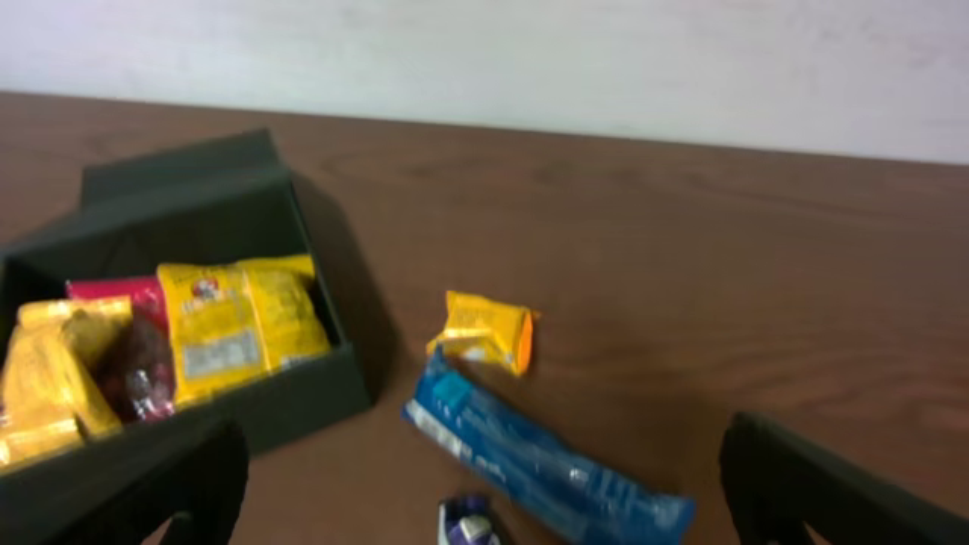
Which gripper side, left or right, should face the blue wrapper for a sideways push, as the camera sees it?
Right.
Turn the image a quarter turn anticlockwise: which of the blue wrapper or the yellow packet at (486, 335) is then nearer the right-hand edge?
The blue wrapper.
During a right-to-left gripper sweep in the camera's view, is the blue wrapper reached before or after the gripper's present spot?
Before.
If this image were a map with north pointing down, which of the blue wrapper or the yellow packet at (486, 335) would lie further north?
The blue wrapper.
